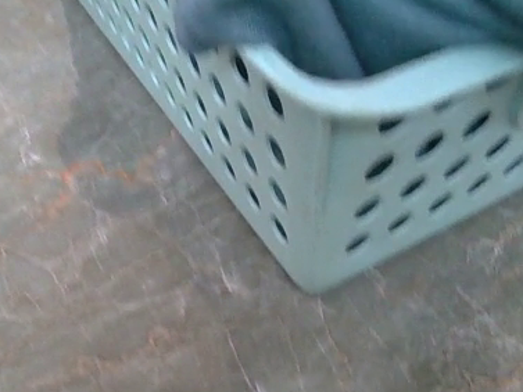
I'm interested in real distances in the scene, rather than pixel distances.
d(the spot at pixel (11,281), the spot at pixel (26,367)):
1.3 inches
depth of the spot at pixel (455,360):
6.1 inches
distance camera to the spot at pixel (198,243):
7.3 inches
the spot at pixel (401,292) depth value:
6.7 inches
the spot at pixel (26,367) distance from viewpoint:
6.1 inches
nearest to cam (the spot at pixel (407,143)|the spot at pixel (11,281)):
the spot at pixel (407,143)
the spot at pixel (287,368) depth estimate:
6.1 inches
